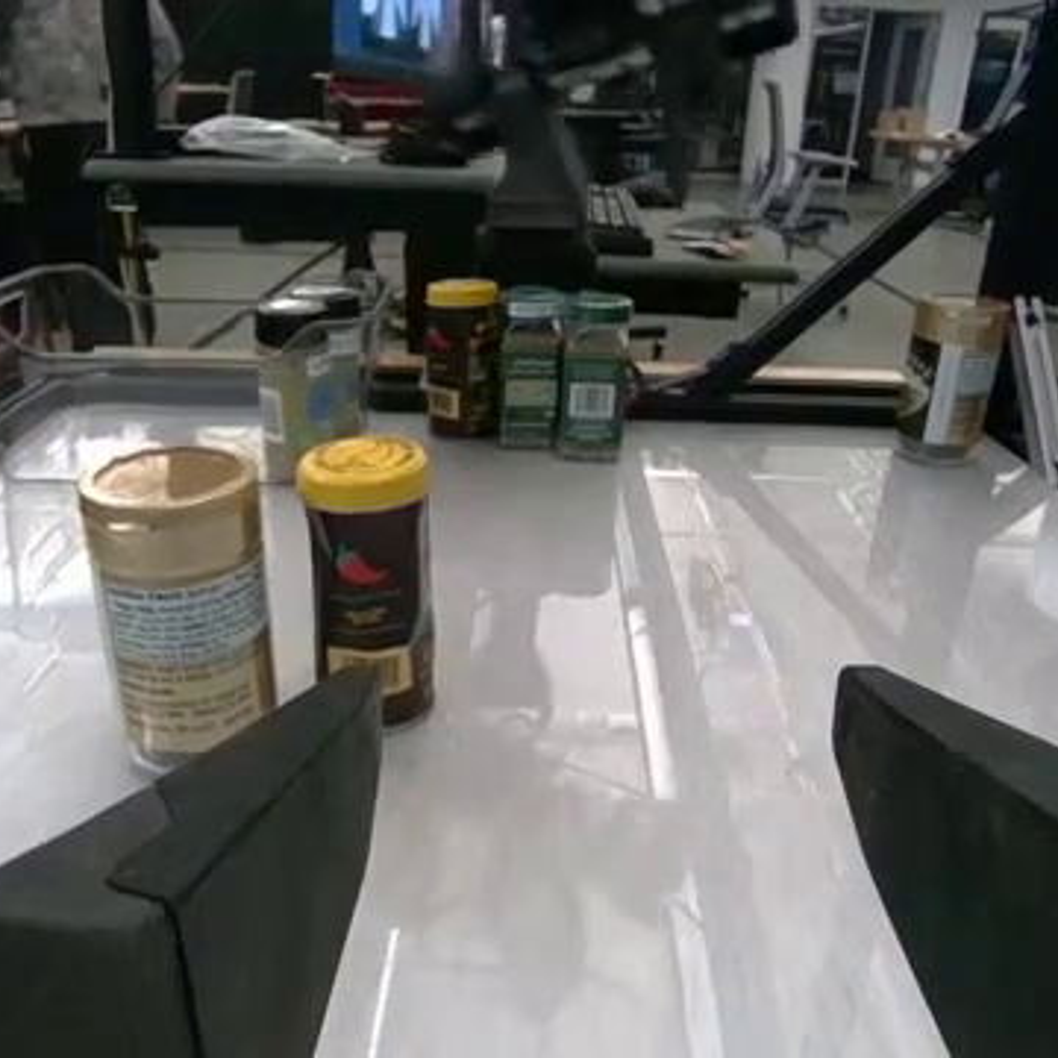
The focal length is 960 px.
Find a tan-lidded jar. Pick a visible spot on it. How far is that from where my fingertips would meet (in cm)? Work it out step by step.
Where the fingertips would meet: pixel (613, 706), depth ≈ 11.0 cm
Tan-lidded jar: pixel (174, 603), depth ≈ 31.3 cm
Ahead = object depth − fingertip depth = 31.3 − 11.0 = 20.3 cm
Right of the fingertips ≈ -12.6 cm
Down from the fingertips ≈ 0.2 cm
Total distance = √(ahead² + right² + down²) = √(20.3² + (-12.6)² + 0.2²) = 23.9 cm
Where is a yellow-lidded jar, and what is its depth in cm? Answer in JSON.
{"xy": [365, 574], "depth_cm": 34.8}
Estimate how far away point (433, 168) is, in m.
1.060
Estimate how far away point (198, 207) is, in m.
1.076
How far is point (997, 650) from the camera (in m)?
0.451
